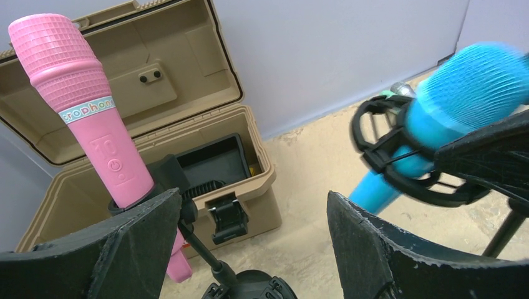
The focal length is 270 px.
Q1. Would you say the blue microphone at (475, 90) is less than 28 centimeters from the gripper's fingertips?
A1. yes

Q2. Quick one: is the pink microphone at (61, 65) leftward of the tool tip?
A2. yes

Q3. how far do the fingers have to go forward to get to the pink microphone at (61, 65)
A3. Around 8.0 centimeters forward.

